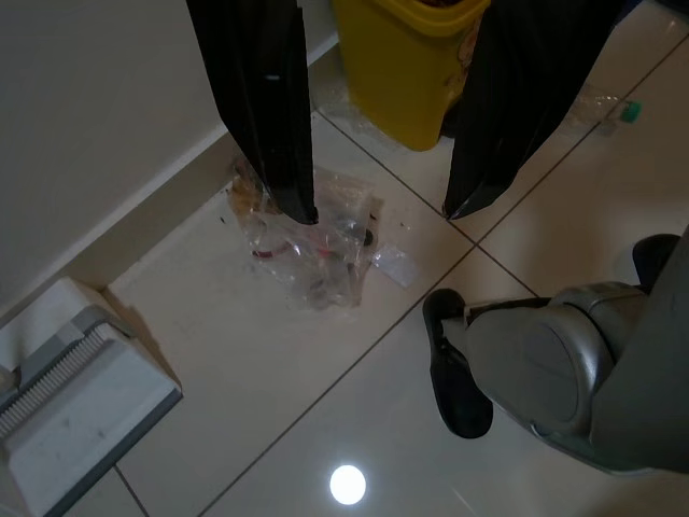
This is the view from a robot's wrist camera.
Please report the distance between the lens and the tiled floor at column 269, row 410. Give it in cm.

Estimated at 59.5 cm.

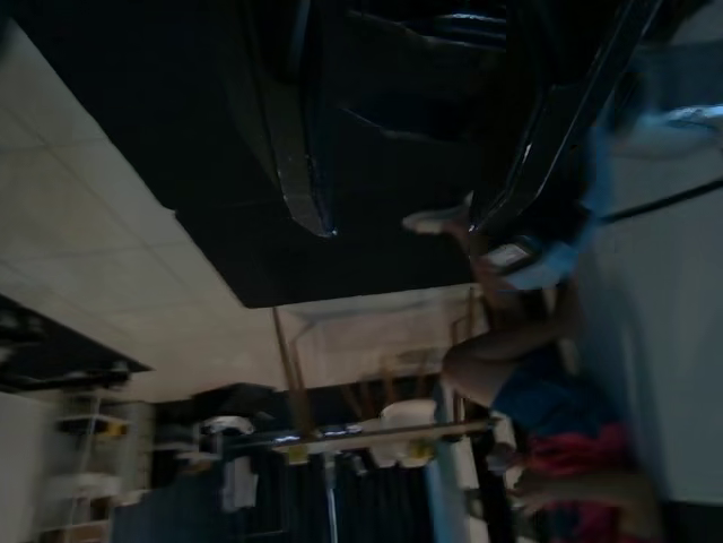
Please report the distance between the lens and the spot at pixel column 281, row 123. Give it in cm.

Estimated at 7.4 cm.

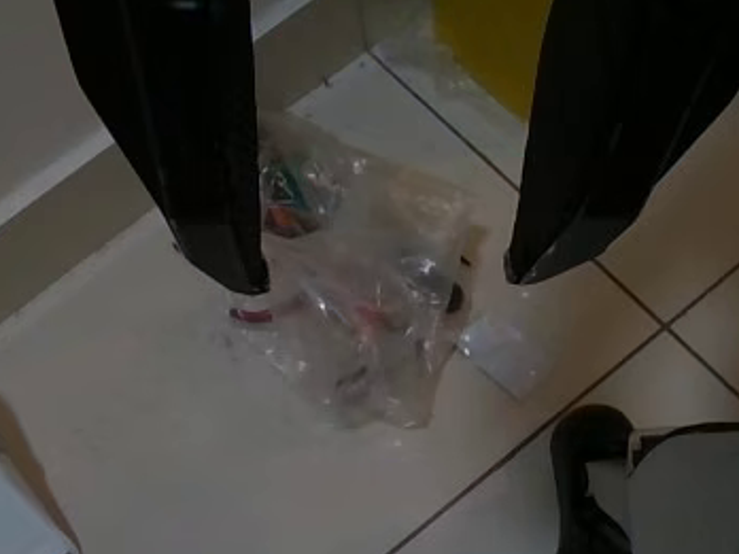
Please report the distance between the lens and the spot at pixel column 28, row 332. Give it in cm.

Estimated at 68.4 cm.

